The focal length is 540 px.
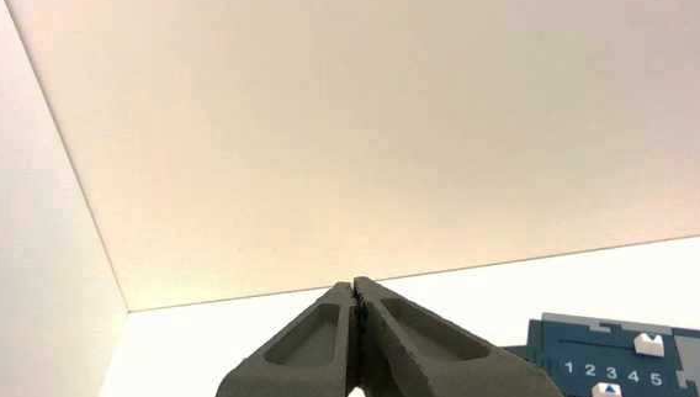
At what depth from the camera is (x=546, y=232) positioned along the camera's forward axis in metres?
0.65

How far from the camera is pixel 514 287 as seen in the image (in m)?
0.62

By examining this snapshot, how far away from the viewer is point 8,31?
18.33 inches

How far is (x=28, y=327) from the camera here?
439 millimetres

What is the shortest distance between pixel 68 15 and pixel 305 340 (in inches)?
19.57

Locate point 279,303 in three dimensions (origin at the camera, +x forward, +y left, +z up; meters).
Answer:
(0.635, 0.085, -0.127)

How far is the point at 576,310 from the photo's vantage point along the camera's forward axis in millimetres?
586

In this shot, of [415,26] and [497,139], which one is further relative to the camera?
[497,139]

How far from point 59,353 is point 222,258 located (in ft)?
0.66

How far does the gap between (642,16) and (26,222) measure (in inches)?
23.94

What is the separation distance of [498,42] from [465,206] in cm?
18.3

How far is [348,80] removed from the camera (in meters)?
0.54

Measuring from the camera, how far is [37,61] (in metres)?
0.49

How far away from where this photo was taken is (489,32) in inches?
20.74

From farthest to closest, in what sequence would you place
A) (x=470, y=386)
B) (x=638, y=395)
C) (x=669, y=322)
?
(x=669, y=322) → (x=638, y=395) → (x=470, y=386)

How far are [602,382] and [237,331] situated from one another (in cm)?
37.5

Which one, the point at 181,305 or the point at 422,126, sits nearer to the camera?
the point at 422,126

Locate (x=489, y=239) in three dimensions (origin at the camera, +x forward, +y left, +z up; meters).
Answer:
(0.643, -0.165, -0.049)

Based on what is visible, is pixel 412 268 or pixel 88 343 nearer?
pixel 88 343

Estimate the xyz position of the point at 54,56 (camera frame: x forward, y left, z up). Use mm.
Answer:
(495, 282, 136)

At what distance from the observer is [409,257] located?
0.64m

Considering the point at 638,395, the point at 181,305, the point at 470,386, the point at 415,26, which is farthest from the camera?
the point at 181,305

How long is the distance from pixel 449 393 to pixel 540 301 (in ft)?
1.85
